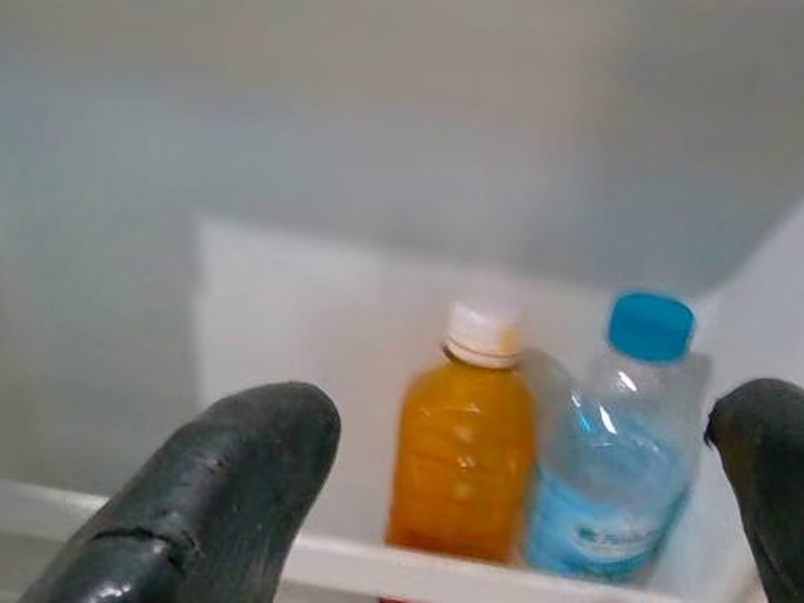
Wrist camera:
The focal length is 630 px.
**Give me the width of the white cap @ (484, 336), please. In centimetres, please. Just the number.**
2.8

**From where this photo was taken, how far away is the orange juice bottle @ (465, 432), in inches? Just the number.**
9.2

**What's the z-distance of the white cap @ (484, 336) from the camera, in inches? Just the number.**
8.9

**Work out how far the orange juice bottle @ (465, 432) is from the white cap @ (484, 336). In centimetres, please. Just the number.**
3.7

